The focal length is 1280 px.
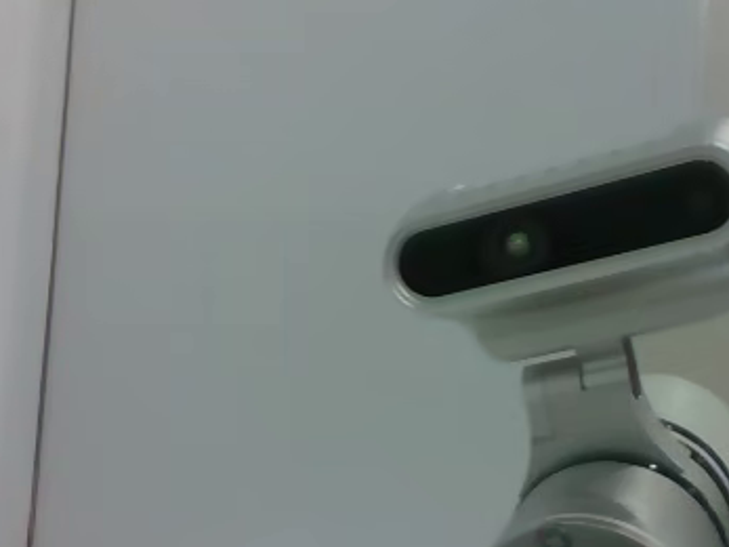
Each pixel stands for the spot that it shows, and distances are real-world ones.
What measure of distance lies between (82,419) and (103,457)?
0.028 m

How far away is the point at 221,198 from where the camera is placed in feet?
2.672

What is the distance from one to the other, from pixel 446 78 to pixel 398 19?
48mm

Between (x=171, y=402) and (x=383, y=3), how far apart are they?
281 millimetres

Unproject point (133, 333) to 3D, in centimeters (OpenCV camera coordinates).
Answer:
(-14.7, 3.8, 82.2)

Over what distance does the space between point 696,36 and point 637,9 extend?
0.038 m

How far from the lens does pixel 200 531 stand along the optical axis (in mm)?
800

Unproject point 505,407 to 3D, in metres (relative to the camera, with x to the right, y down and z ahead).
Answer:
(0.084, 0.080, 0.760)

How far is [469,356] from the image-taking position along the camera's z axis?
76.8 centimetres

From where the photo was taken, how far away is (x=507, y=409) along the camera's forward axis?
2.488 ft

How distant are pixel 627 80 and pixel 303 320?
0.243 m

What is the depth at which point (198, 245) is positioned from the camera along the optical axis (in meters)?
0.816

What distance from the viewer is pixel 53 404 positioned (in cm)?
83.1

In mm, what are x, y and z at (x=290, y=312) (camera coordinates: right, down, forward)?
(-46, 24, 797)

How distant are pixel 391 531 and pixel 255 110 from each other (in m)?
0.275

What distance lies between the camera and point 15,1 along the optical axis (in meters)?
0.792

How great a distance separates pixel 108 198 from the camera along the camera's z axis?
32.82 inches

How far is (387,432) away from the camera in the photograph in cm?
77.6
